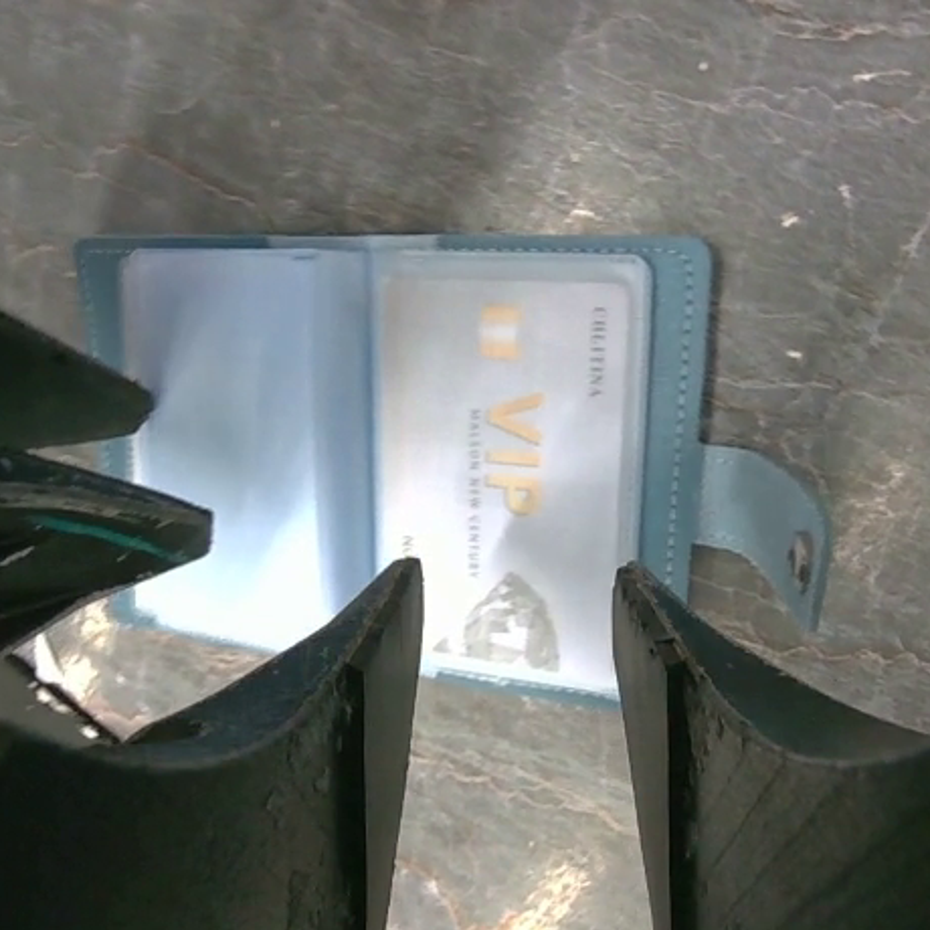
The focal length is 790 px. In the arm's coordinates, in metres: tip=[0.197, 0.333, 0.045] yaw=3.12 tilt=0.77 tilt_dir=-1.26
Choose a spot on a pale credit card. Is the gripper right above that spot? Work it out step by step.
Pale credit card: pixel (520, 476)
Spot straight below the gripper: (551, 549)
Offset right in the picture ~ -0.006 m
Offset up in the picture ~ 0.016 m
Picture right, in the arm's axes = (cos(yaw), sin(yaw)) = (cos(3.12), sin(3.12)) = (-1.000, 0.022)
Picture up, in the arm's axes = (-sin(yaw), cos(yaw)) = (-0.022, -1.000)
Move = offset right * picture right + offset up * picture up = -0.006 * (-1.000, 0.022) + 0.016 * (-0.022, -1.000) = (0.006, -0.016) m
Goal = tip + move = (0.197, 0.333) + (0.006, -0.016) = (0.203, 0.317) m
Length of the move = sqrt(0.006**2 + (-0.016)**2) = 0.017 m
Lined up (within 0.02 m)? 0.017 < 0.02, so yes
